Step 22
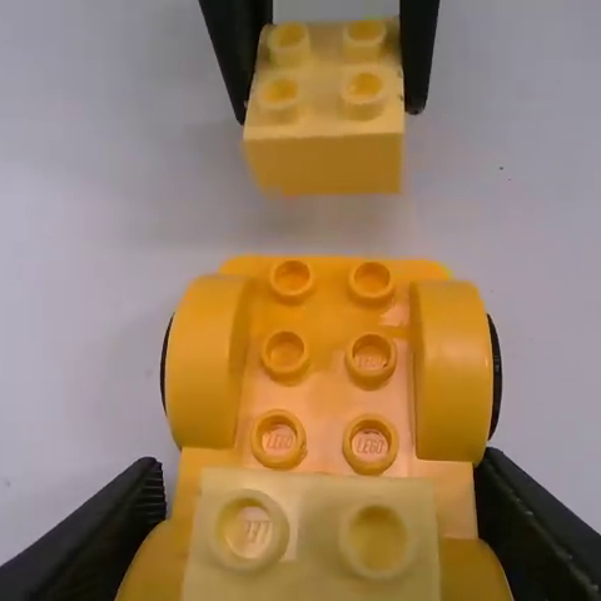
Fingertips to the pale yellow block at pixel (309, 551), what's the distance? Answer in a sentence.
The gap from the gripper tips to the pale yellow block at pixel (309, 551) is around 0.027 m.
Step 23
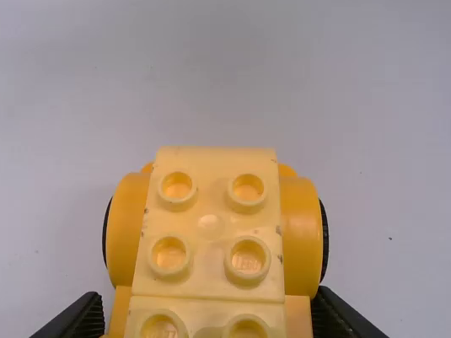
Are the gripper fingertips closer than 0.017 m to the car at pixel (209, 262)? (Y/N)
N.
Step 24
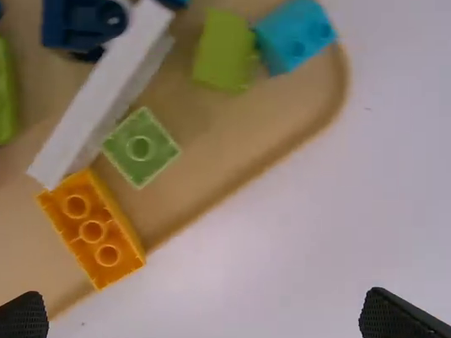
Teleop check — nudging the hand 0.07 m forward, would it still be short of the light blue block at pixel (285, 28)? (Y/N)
Y.
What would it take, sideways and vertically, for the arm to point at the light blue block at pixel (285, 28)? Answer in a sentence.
For the TCP to aim directly at the light blue block at pixel (285, 28), the required in-plane correction is 0.041 m right and 0.073 m up.
